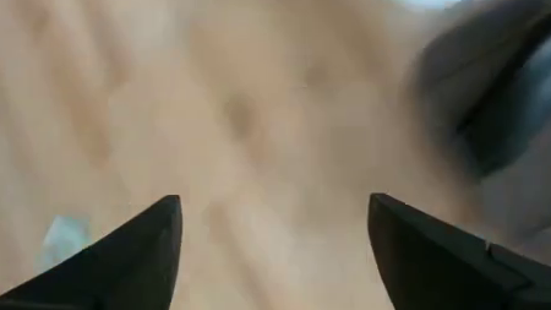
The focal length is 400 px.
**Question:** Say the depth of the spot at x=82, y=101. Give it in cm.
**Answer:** 34.3 centimetres

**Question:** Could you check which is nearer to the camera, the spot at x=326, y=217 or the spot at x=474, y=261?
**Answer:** The spot at x=474, y=261

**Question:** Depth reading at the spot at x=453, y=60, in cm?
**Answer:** 28.7 centimetres

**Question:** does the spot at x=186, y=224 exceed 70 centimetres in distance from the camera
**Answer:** No

